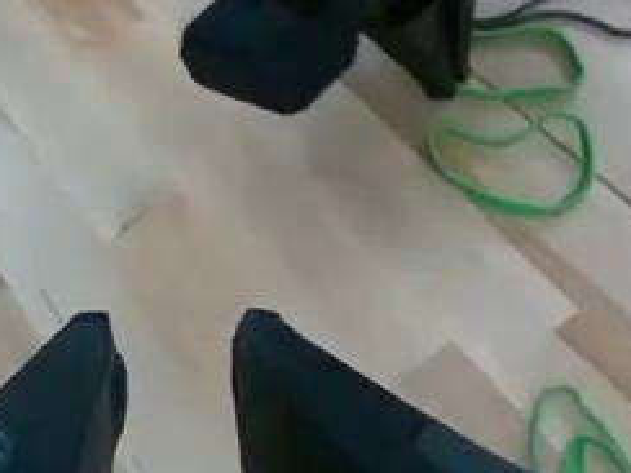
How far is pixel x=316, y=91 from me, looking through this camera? 296 mm
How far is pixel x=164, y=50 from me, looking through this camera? 411 mm
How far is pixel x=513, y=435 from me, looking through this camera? 335 mm
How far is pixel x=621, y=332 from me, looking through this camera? 348 mm
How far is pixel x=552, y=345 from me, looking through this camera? 347 mm
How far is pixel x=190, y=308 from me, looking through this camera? 358 mm
